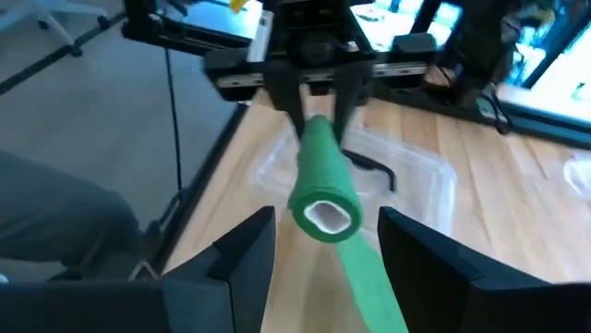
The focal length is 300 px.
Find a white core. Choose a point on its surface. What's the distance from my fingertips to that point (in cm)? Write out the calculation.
Where the fingertips would meet: pixel (330, 219), depth ≈ 10.9 cm
White core: pixel (325, 215), depth ≈ 14.1 cm
Forward = object depth − fingertip depth = 14.1 − 10.9 = 3.2 cm
Right of the fingertips ≈ 0.1 cm
Down from the fingertips ≈ 0.3 cm
Straight-line distance = √(forward² + right² + down²) = √(3.2² + 0.1² + 0.3²) = 3.2 cm
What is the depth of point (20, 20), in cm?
178.1
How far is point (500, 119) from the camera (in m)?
0.522
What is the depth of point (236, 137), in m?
0.428
